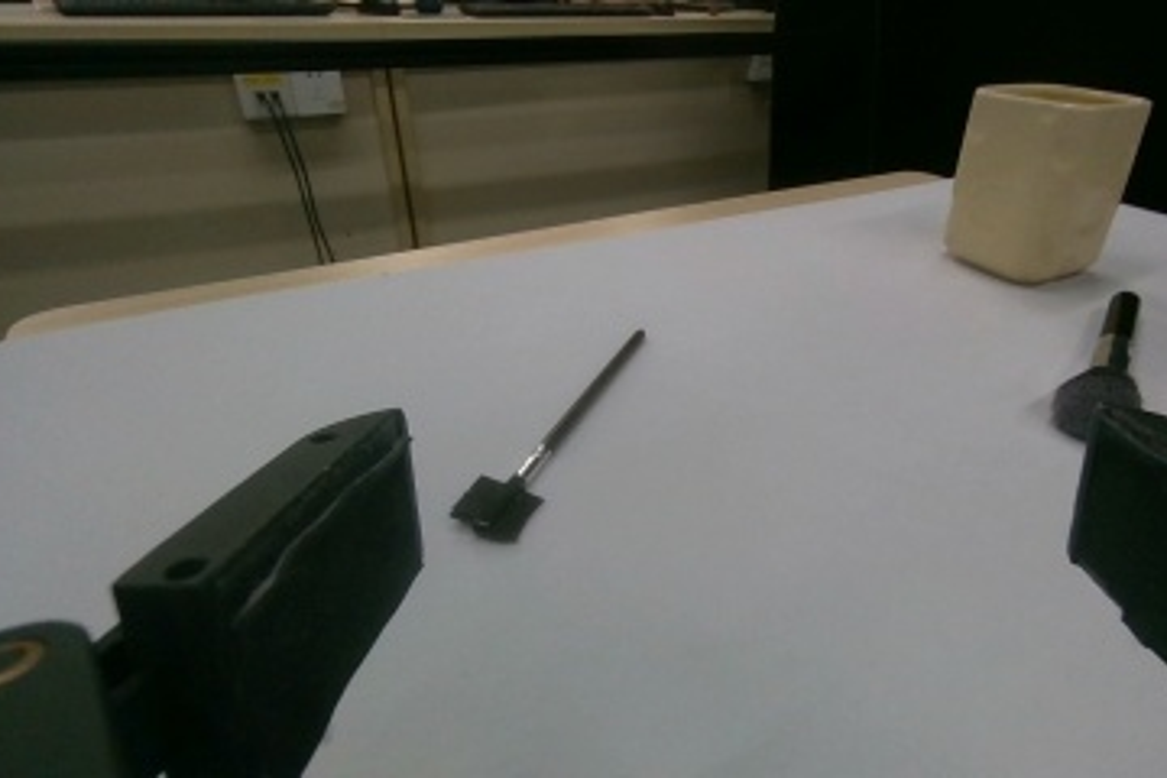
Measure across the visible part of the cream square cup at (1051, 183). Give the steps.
Real size ≈ 9.7 cm
Opposite edges: (961, 162), (1119, 199)
Size in the image = sqrt((1119 - 961)^2 + (199 - 162)^2) = 162 px
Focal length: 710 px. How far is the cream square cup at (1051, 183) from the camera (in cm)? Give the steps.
Depth = focal length * real size / size in the image = 710 * 9.7 / 162 = 42.5 cm
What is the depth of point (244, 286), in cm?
46.9
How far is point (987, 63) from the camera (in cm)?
125.1
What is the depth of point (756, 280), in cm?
44.4
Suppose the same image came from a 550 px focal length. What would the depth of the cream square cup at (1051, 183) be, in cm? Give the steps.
Depth = focal length * real size / size in the image = 550 * 9.7 / 162 = 32.9 cm
